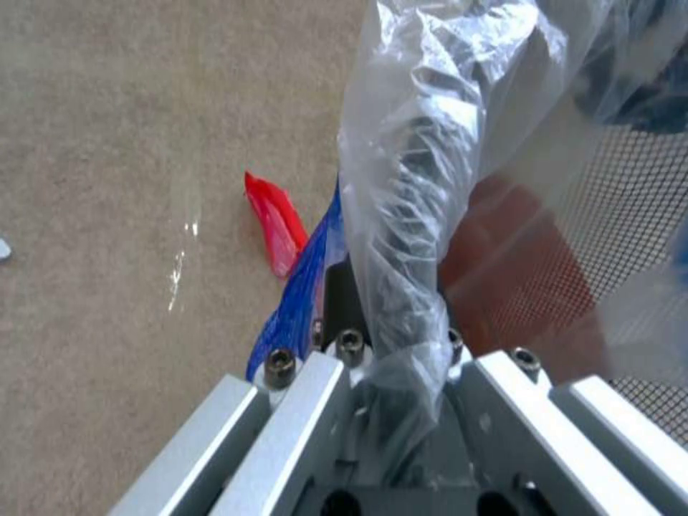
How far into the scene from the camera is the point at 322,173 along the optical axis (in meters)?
0.606

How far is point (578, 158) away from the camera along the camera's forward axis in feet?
0.560

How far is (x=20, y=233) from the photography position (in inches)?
16.26

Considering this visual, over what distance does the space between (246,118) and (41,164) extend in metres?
0.287

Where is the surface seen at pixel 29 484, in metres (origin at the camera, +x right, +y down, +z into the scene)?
(-0.292, 0.156, 0.324)

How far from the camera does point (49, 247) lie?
0.416 m

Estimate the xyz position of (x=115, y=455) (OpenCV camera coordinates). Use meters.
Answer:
(-0.232, 0.149, 0.353)

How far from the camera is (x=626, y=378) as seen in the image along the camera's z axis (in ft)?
0.616

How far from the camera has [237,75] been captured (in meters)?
0.644

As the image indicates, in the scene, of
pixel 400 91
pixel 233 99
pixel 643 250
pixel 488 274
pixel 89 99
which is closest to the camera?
pixel 400 91

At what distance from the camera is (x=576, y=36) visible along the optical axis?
0.115 meters

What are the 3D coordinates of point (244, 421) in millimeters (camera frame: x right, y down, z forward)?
(-22, 26, 76)

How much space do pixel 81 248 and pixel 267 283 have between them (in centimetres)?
22.8

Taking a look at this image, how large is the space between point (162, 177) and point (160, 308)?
0.160 meters

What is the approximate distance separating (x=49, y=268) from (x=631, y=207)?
0.541m

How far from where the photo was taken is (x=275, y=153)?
0.593 metres

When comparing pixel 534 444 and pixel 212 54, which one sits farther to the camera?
pixel 212 54

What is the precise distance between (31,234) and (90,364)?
151 mm

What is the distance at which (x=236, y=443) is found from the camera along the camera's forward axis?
74 millimetres

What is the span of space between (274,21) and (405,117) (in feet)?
2.500

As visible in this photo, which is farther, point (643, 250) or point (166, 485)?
point (643, 250)

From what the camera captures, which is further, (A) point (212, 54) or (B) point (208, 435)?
(A) point (212, 54)

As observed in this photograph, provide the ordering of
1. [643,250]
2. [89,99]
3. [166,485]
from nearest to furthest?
[166,485], [643,250], [89,99]
